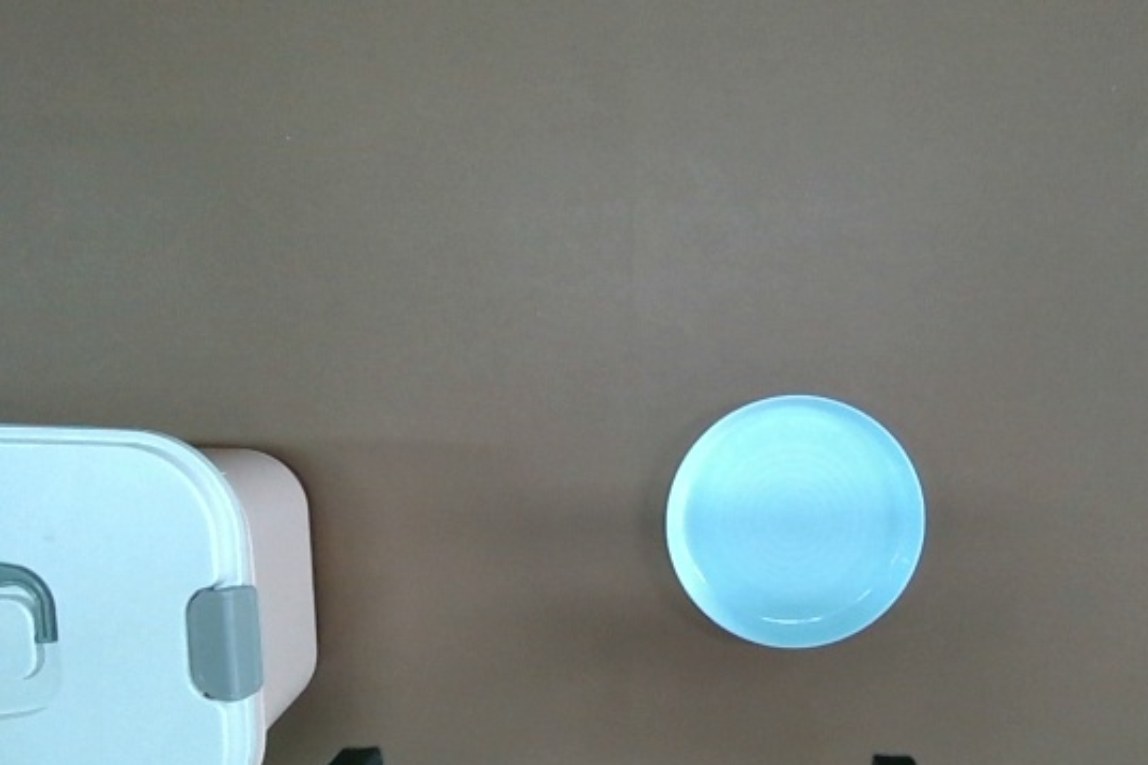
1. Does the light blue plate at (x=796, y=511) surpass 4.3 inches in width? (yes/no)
yes
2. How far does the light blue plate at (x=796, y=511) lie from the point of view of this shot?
23.7 inches
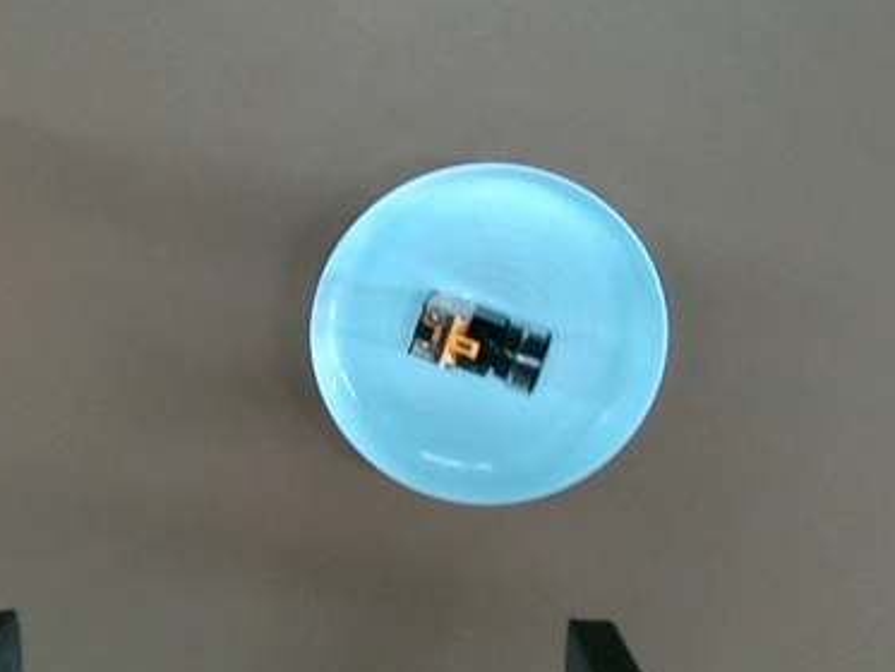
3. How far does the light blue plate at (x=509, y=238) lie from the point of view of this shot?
18.9 inches
